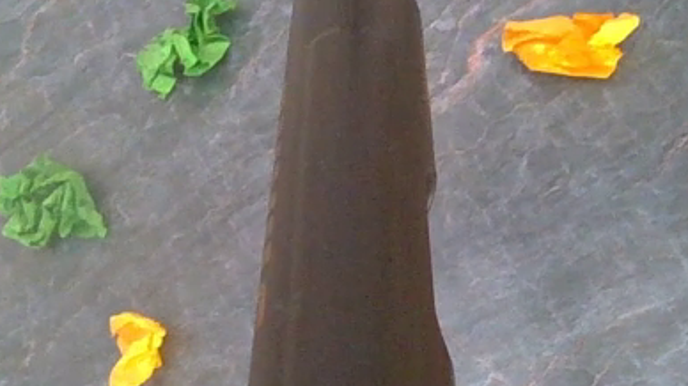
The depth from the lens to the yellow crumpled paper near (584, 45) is 318 mm.
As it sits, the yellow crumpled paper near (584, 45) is 24 mm tall.
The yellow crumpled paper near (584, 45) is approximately 26 mm in width.
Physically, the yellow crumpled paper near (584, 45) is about 52 mm in length.
